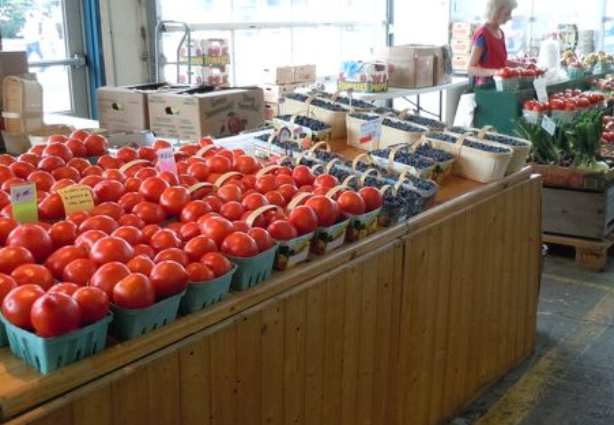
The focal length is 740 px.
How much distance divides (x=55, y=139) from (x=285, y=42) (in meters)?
6.97

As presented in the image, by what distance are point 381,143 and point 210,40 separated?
4.17 metres

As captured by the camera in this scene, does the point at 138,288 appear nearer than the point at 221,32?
Yes

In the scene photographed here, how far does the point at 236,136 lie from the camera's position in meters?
3.80

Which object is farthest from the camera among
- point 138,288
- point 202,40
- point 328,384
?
point 202,40

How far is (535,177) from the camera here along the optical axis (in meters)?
3.37

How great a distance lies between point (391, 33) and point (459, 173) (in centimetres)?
838

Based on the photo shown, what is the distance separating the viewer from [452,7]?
9.65 metres

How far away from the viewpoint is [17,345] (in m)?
1.57

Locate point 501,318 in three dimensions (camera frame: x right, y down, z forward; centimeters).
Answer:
(86, 47, 326)

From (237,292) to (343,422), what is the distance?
2.38ft

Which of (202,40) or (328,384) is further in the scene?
(202,40)

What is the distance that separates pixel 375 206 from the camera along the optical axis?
2.37 metres

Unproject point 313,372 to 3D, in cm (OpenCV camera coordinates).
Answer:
(2, 47, 221)

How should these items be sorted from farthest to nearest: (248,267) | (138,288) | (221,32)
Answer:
(221,32)
(248,267)
(138,288)

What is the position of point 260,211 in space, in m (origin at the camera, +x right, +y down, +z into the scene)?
(-0.13, 0.00, 2.09)

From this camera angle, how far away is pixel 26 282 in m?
1.66

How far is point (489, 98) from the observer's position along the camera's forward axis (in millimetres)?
5885

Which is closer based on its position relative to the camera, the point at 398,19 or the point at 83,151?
the point at 83,151

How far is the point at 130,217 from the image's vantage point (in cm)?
211

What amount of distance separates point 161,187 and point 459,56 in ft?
26.1

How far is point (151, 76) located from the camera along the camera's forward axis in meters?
7.26

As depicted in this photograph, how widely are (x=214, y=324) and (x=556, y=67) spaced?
574 cm
